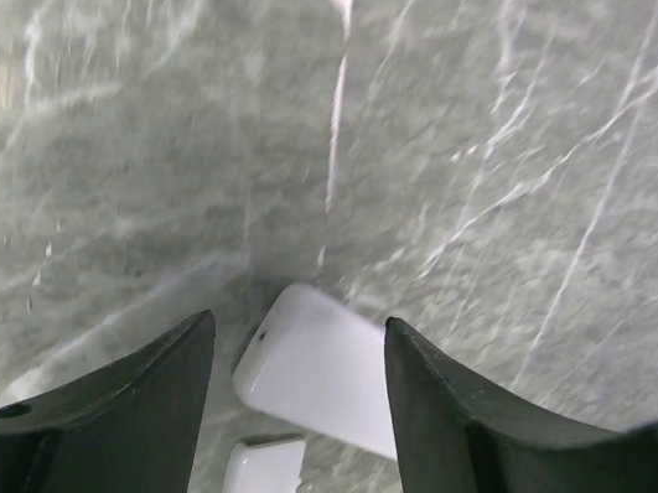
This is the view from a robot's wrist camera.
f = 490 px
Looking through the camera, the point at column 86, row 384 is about 8.8 centimeters away.
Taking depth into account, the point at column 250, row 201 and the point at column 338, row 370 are 8.1 centimeters apart.
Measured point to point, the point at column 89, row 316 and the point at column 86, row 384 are 9.0 centimeters apart.
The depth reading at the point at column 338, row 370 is 20.8 centimeters.
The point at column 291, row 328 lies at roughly 19.2 centimeters from the camera.
